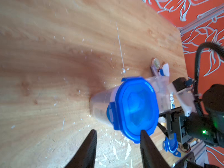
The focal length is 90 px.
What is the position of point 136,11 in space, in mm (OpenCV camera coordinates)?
(113, -311, 410)

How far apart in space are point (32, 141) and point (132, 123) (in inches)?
7.27

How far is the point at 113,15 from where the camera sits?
1.098ft

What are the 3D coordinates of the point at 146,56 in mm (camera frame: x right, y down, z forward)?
(152, -114, 395)

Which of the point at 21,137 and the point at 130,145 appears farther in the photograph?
the point at 130,145

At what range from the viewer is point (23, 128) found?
0.182m

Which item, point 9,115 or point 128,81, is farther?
point 9,115

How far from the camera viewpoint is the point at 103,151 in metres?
0.243

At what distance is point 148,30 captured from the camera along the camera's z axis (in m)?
0.435

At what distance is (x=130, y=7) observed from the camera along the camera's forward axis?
1.289 ft

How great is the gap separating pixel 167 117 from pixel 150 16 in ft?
1.540

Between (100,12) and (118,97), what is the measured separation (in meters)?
0.300

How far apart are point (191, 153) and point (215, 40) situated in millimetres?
647

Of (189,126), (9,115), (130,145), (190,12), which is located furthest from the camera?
(190,12)

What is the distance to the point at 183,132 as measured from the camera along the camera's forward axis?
224mm

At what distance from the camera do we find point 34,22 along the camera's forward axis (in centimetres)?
21.4

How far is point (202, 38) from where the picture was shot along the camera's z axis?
1.928 feet
